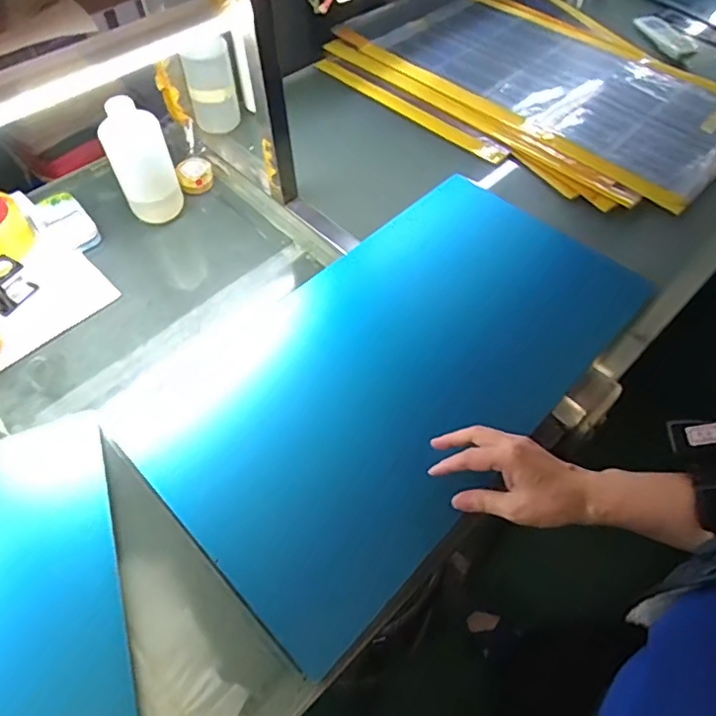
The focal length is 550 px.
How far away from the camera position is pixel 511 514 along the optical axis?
0.483 metres

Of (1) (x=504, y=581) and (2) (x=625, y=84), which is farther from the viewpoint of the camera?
(1) (x=504, y=581)

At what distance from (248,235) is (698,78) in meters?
0.876

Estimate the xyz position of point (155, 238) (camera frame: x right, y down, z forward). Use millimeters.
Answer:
(-302, -180, 823)

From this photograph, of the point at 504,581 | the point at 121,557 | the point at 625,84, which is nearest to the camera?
the point at 121,557

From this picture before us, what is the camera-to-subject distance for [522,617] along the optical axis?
1.222 m

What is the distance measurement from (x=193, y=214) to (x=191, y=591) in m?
0.542

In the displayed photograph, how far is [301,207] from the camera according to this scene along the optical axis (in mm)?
821

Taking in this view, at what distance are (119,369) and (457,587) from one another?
0.910m

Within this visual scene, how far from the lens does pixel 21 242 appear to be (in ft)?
2.461

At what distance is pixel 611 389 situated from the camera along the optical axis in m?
0.680

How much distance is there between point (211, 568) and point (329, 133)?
2.724 feet

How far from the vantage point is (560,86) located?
996 millimetres

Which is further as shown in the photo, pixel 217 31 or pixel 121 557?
pixel 217 31

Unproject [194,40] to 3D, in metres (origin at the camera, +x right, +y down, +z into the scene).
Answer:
(-0.259, -0.502, 0.847)

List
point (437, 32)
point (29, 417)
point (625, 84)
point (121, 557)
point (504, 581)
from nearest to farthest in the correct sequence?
point (121, 557) < point (29, 417) < point (625, 84) < point (437, 32) < point (504, 581)

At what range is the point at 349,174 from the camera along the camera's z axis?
106.9 centimetres

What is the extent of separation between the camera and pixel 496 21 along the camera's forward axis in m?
1.132

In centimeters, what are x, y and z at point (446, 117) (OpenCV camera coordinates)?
(15.7, -42.6, 94.7)

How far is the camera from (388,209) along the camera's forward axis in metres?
1.082

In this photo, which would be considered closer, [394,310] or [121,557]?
[121,557]

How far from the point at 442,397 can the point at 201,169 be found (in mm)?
550

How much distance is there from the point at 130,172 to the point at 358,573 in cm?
73.5
